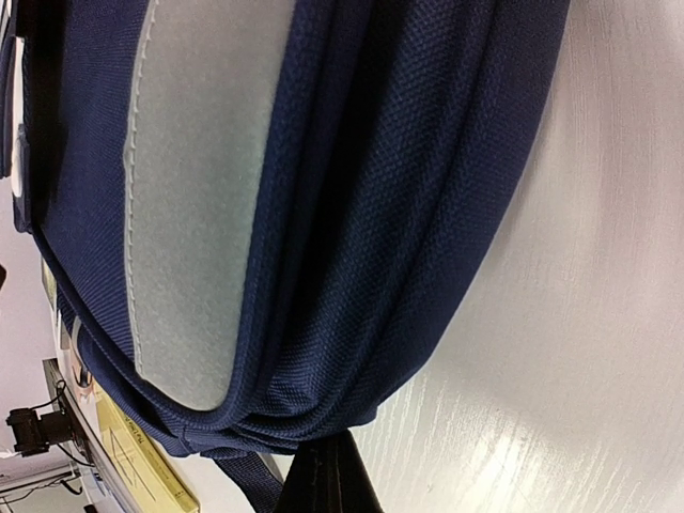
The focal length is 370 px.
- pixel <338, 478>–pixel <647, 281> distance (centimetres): 9.3
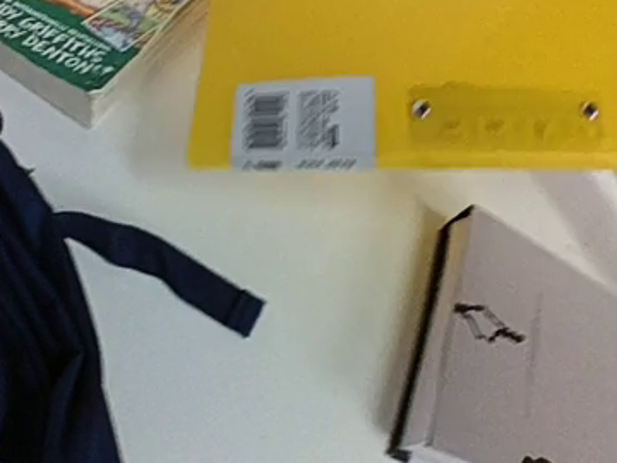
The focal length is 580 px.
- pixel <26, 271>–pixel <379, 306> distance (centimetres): 22.1
